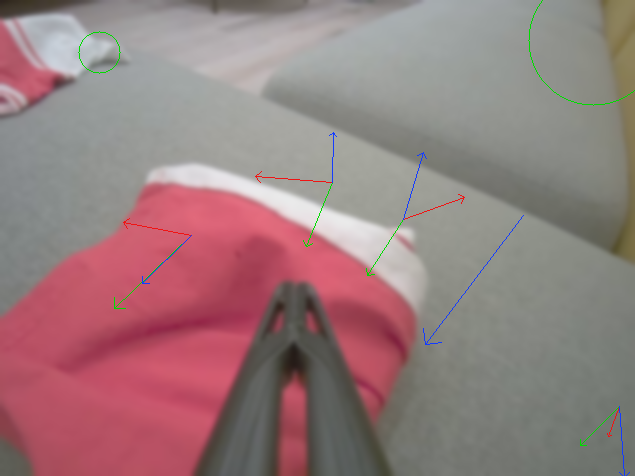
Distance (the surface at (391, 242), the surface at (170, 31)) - 189.2cm
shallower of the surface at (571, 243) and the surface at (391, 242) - the surface at (391, 242)
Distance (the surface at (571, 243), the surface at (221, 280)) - 28.9cm
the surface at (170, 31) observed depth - 157.8cm
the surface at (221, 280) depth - 13.5cm
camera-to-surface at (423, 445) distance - 14.1cm
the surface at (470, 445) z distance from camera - 14.4cm
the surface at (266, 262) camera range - 13.6cm
